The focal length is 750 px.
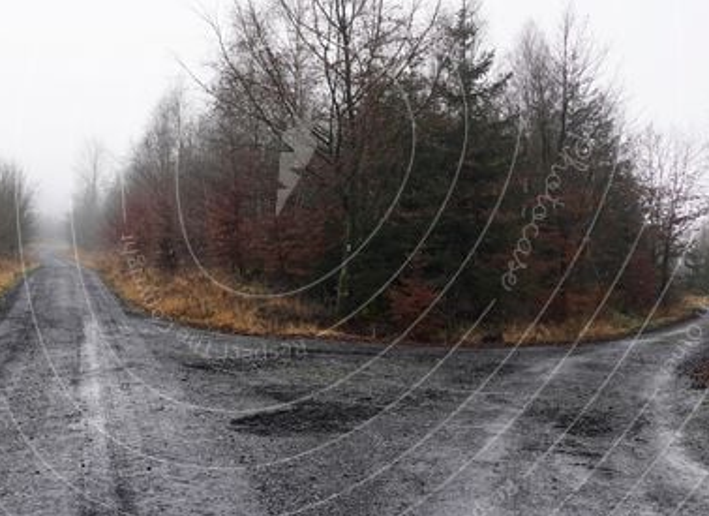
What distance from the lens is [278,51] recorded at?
70.7 ft

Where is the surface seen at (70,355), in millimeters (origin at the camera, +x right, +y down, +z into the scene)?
(-5084, 1731, 13218)

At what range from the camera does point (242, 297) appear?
21.8 m

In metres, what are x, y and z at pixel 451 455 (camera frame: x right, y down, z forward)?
(0.97, 2.02, 8.03)

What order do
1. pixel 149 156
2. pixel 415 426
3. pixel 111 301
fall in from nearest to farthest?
pixel 415 426, pixel 111 301, pixel 149 156

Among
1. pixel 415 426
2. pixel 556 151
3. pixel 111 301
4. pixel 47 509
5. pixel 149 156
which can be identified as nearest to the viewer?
pixel 47 509

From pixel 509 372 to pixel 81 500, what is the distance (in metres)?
9.87

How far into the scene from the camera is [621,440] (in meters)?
9.22

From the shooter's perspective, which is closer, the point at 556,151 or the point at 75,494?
the point at 75,494

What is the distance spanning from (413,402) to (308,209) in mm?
11482

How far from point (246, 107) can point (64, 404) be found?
45.9 ft

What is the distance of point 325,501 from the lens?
6.36 m

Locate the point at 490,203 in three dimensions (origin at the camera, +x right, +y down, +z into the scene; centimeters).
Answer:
(358, -148, 2045)

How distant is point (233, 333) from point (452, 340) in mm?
5606

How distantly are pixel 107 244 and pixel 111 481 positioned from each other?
47615mm

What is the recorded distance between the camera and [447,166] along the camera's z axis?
20.1 meters

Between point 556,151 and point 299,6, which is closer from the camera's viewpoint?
point 299,6

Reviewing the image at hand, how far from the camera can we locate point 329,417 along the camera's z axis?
964 centimetres

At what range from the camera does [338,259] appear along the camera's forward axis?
20991 millimetres

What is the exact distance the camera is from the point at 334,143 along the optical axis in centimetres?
2095

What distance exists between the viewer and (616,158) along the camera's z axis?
31973 millimetres

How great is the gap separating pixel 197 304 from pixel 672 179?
2881 cm

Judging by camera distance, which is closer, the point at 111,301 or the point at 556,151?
the point at 111,301
